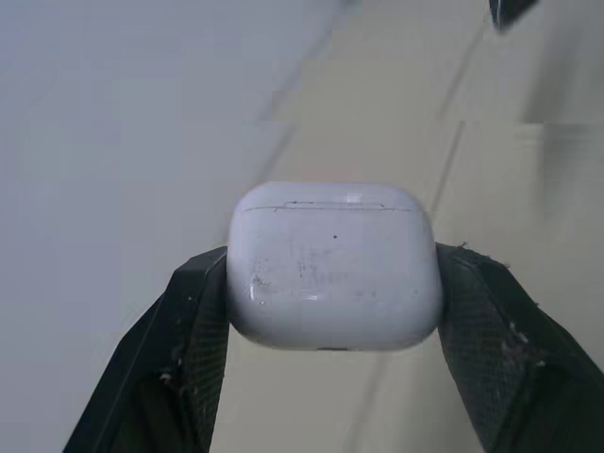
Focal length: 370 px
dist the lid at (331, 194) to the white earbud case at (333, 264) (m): 0.020
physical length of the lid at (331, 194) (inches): 1.7
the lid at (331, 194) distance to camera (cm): 9.2
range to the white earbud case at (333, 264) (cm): 8.0
